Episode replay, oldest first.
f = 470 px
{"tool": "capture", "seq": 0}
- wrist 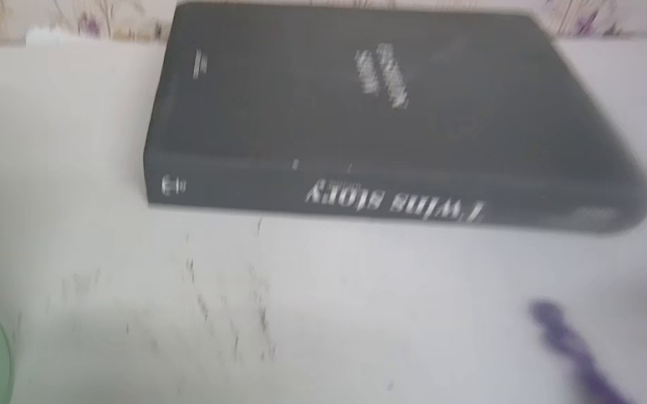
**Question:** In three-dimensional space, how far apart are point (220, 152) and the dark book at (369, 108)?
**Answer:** 9.9 centimetres

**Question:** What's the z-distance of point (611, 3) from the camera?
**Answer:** 52.2 centimetres

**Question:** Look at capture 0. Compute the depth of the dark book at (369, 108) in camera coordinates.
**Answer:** 30.4 centimetres

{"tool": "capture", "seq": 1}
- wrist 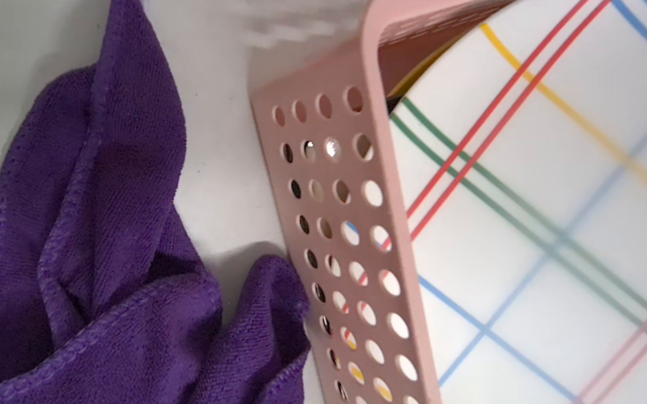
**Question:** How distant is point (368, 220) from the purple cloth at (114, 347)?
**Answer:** 9.6 centimetres

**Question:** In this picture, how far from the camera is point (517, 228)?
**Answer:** 23.2 centimetres

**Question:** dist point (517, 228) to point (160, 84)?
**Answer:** 16.3 centimetres

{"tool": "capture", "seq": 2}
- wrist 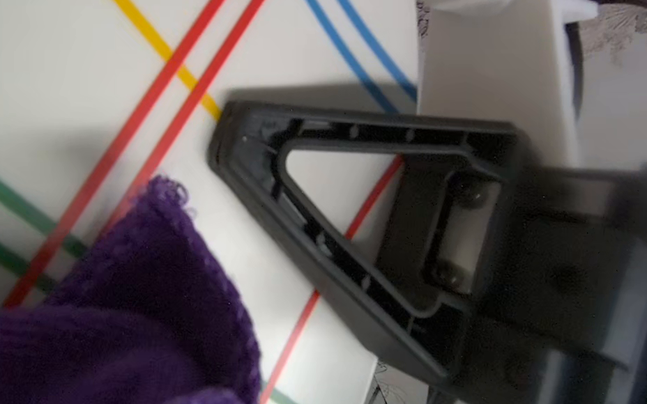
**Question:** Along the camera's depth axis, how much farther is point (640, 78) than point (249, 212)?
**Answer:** 50.2 centimetres

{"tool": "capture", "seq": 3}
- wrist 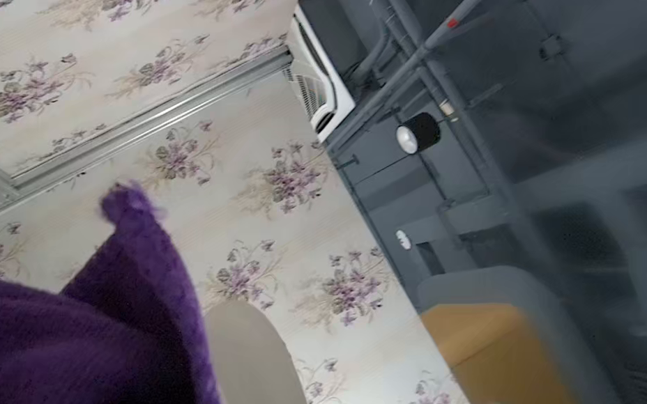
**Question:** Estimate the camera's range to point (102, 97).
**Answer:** 65.9 centimetres

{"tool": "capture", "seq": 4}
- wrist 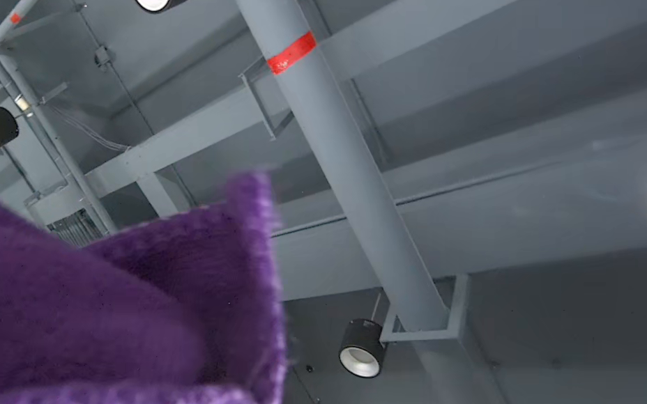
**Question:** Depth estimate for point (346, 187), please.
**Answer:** 169.4 centimetres

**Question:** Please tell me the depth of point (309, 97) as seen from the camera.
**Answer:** 157.0 centimetres

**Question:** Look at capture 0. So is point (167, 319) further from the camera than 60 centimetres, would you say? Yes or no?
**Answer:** No

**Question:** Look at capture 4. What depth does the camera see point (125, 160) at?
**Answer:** 235.1 centimetres

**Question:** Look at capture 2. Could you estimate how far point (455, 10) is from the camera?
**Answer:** 15.9 centimetres

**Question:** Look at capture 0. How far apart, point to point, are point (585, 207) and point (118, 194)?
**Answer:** 25.9 centimetres

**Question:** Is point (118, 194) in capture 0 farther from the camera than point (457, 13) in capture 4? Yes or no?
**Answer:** No

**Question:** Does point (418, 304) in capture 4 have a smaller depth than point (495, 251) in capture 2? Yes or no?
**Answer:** No

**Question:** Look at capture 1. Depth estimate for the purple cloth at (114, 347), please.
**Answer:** 15.2 centimetres

